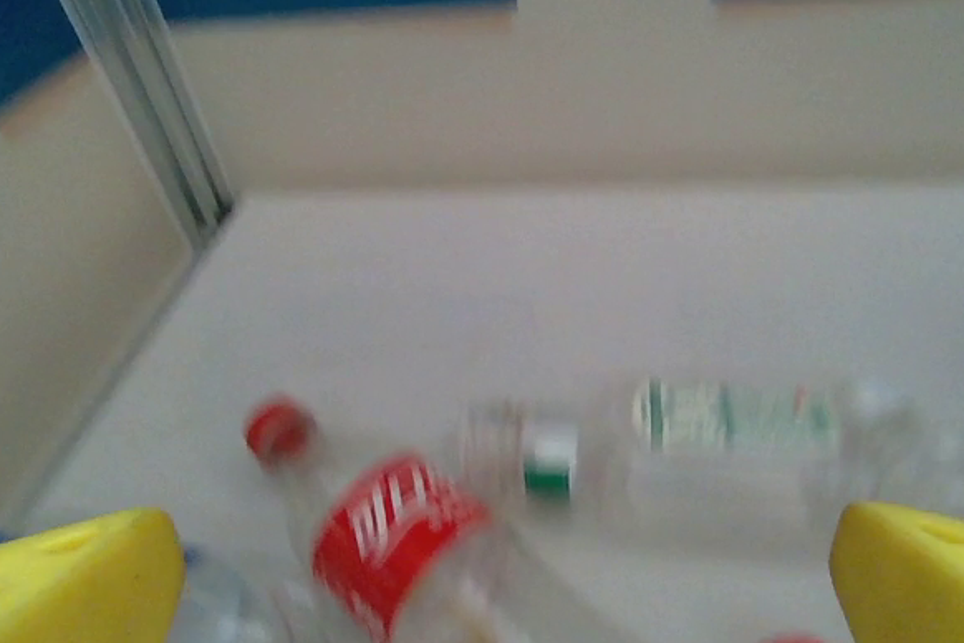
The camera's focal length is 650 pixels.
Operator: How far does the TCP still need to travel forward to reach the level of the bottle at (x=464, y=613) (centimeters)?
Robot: 11.3 cm
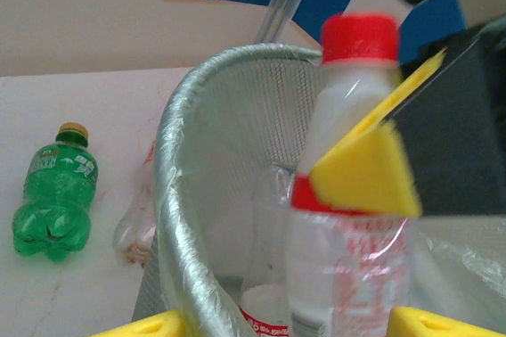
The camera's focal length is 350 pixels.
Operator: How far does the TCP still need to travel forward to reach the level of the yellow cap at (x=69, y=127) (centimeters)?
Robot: 31.6 cm
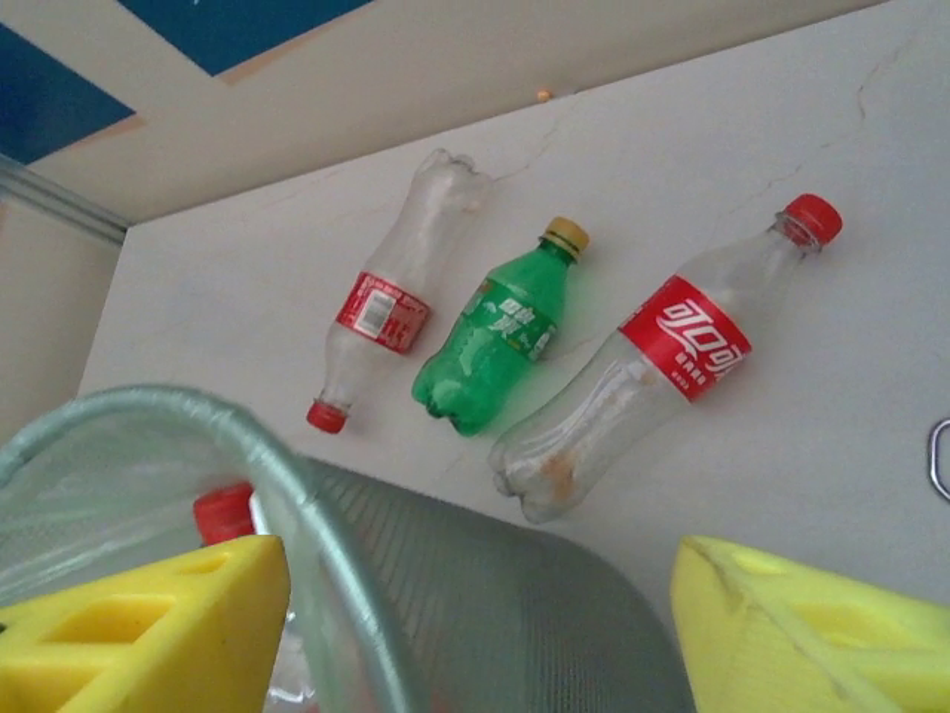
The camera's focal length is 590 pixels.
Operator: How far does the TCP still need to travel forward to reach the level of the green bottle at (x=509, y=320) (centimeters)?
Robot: 28.0 cm
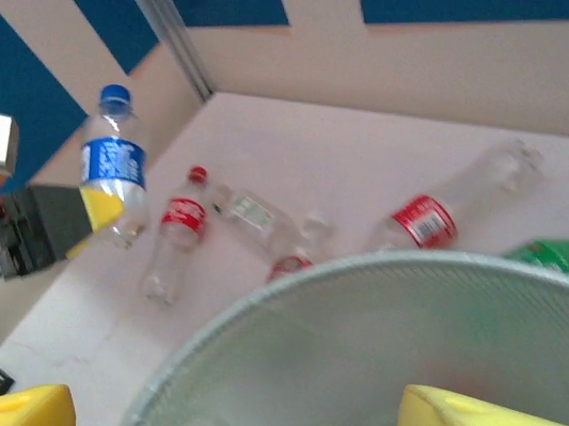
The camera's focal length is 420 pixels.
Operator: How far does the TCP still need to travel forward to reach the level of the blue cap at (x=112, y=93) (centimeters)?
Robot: 36.2 cm
